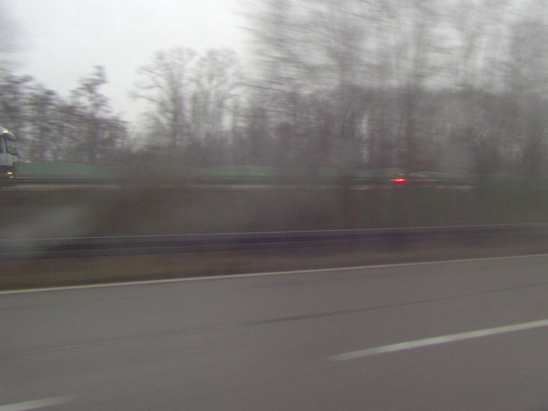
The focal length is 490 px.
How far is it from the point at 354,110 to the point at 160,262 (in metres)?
15.5

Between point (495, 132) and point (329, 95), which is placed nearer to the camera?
point (329, 95)

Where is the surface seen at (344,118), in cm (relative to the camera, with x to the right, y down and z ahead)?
(326, -385, 2229)

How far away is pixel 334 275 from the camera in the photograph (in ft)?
26.2

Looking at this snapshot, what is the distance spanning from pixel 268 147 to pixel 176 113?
14.6 ft

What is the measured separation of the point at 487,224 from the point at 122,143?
1406cm

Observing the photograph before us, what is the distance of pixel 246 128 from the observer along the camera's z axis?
19.3m

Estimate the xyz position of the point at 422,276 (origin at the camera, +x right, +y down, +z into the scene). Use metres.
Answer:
(2.37, 1.09, 7.77)

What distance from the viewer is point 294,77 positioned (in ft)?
68.8

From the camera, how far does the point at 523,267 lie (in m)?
8.63

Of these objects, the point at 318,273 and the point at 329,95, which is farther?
the point at 329,95

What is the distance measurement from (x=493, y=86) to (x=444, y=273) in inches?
656

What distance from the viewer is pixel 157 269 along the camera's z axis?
8.24 metres

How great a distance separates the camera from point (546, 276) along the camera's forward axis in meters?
7.89

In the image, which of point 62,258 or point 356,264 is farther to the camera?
point 356,264

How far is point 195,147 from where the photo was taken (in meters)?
21.3

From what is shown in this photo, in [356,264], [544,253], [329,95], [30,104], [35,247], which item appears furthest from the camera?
[329,95]

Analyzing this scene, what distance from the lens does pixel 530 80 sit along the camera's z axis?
22805mm

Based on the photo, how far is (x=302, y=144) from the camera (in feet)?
60.4

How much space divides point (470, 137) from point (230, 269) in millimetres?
20539

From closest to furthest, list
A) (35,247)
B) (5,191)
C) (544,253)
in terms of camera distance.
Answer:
(35,247)
(544,253)
(5,191)

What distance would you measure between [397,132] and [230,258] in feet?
39.9

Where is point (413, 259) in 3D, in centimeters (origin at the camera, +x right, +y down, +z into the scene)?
(272, 101, 949)
